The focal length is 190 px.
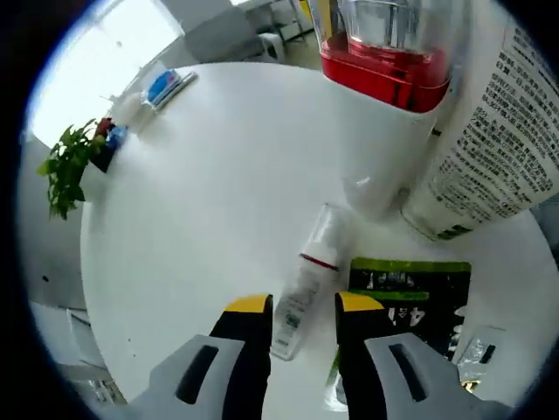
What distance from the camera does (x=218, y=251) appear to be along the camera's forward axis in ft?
0.571

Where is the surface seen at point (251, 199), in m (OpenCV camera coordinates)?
(-0.045, -0.015, 0.180)

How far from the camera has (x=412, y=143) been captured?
65mm

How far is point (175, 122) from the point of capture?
296 mm

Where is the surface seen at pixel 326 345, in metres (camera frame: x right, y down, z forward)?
(0.024, 0.107, 0.124)

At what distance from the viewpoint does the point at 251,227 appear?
171 millimetres

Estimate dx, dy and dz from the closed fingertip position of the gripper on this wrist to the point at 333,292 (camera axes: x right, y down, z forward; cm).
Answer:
(3.1, 1.1, 1.1)

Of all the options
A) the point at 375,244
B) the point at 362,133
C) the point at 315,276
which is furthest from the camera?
the point at 375,244

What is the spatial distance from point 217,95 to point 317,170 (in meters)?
0.271

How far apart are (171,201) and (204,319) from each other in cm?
16.5

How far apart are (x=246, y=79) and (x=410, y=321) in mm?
410

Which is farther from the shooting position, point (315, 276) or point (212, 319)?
point (212, 319)

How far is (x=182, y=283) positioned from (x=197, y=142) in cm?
20.3

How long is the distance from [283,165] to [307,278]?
0.114 metres

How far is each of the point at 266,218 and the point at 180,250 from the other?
12.2 cm

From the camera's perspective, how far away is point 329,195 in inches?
6.30

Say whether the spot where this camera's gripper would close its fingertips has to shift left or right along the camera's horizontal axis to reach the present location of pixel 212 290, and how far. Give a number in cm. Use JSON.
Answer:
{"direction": "left", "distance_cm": 8.4}

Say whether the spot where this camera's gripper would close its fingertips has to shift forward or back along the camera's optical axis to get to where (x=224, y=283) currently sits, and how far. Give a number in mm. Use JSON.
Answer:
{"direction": "forward", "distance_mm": 39}

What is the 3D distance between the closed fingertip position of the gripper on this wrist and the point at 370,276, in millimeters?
59

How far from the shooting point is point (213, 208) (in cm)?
19.1

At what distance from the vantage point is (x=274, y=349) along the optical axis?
0.108 metres

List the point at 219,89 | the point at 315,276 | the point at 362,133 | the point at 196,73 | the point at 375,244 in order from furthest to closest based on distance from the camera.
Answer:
1. the point at 196,73
2. the point at 219,89
3. the point at 375,244
4. the point at 315,276
5. the point at 362,133

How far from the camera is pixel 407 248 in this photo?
0.129 meters

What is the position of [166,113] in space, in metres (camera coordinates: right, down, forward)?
(-0.346, -0.268, 0.341)

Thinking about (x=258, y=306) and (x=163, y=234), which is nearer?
(x=258, y=306)

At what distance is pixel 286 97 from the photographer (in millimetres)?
214
